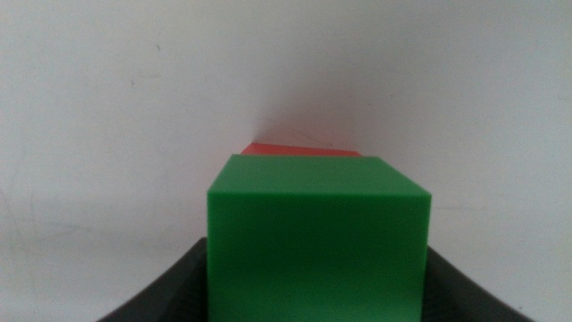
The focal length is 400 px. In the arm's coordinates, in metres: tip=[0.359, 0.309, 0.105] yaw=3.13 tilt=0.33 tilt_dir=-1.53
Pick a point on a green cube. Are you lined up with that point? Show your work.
Green cube: at (318, 241)
Going straight down, the gripper lands at: (305, 272)
Offset right in the image ≈ 0.003 m
Offset up in the image ≈ 0.014 m
Image right, in the arm's axes = (cos(yaw), sin(yaw)) = (cos(3.13), sin(3.13)) = (-1.000, 0.012)
Image up, in the arm's axes = (-sin(yaw), cos(yaw)) = (-0.012, -1.000)
Move = offset right * image right + offset up * image up = 0.003 * (-1.000, 0.012) + 0.014 * (-0.012, -1.000) = (-0.003, -0.014) m
New position = tip + move = (0.359, 0.309) + (-0.003, -0.014) = (0.356, 0.295) m
Length of the move = sqrt((-0.003)^2 + (-0.014)^2) = 0.014 m
Lined up (within 0.02 m)? 0.014 < 0.02, so yes
